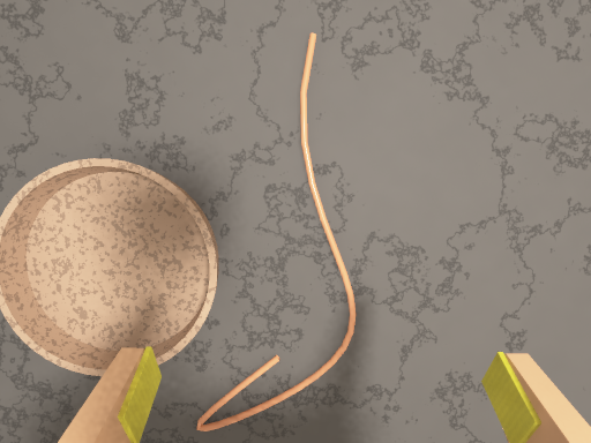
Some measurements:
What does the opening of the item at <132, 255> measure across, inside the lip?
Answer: 4.6 inches
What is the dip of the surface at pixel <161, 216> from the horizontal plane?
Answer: 0 degrees
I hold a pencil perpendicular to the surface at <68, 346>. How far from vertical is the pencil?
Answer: 82 degrees
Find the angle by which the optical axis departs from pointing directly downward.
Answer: 6 degrees
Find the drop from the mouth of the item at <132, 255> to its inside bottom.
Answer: 0.7 inches
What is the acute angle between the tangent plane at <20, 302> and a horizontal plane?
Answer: 83 degrees
